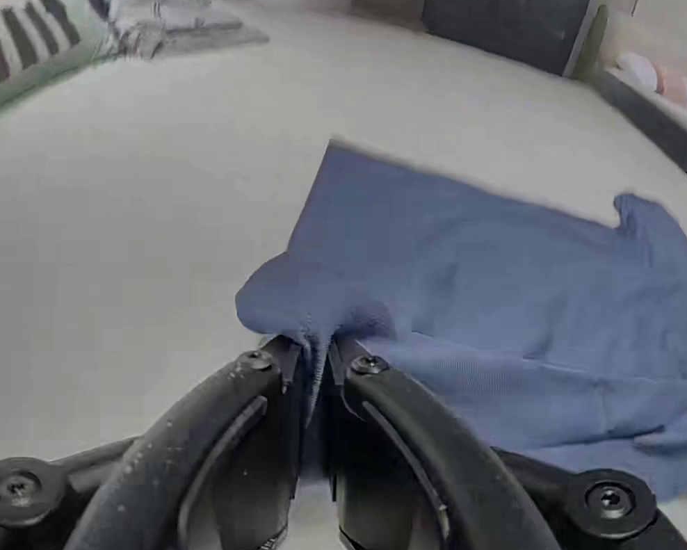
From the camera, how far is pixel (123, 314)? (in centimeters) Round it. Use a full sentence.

The camera sees pixel (123, 314) at a depth of 26 centimeters.

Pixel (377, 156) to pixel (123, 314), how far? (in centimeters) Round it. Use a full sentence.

Measured in 3D, the distance from pixel (377, 156) to pixel (123, 314) is 36 centimeters.

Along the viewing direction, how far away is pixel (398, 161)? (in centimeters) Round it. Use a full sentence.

The depth of pixel (398, 161) is 50 centimeters.

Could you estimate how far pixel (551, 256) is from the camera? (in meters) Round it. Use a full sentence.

Pixel (551, 256) appears at a camera distance of 0.42 meters.

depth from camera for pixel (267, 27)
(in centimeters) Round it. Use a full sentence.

From the lens, pixel (267, 27) is about 84 centimeters away.

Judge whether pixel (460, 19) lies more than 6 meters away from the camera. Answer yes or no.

No

